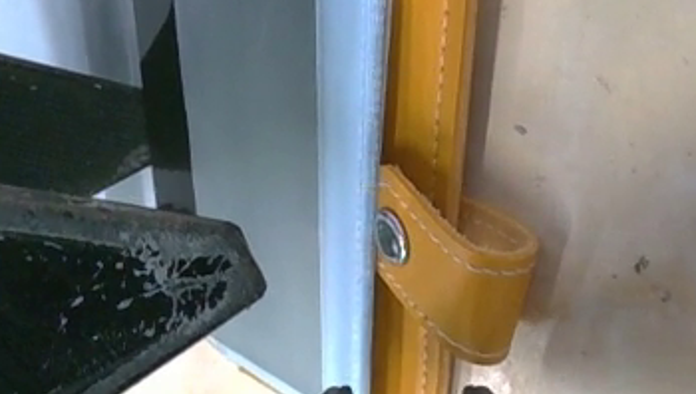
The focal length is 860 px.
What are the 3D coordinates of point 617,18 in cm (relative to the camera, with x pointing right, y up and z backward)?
(3.8, 2.5, -12.0)

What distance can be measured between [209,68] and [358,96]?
40 millimetres

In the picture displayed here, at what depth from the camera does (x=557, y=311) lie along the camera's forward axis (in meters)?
0.140

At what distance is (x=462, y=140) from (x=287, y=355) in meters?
0.066

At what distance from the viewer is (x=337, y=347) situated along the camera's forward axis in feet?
0.538

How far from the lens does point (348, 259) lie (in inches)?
6.02

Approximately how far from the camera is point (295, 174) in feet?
0.516

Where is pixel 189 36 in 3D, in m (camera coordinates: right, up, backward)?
(-0.029, 0.030, -0.169)

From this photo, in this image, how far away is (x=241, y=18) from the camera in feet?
0.512

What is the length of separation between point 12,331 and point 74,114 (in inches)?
3.24

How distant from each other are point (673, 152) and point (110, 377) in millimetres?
84

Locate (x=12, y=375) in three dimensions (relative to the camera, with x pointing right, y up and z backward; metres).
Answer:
(-0.043, -0.023, -0.115)

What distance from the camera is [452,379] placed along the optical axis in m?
0.161

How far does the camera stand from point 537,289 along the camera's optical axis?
14.2 centimetres

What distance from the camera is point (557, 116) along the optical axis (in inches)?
5.14

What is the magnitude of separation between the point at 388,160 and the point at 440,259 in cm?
2.1

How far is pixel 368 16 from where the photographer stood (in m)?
0.134

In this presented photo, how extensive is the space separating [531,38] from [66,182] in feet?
0.355
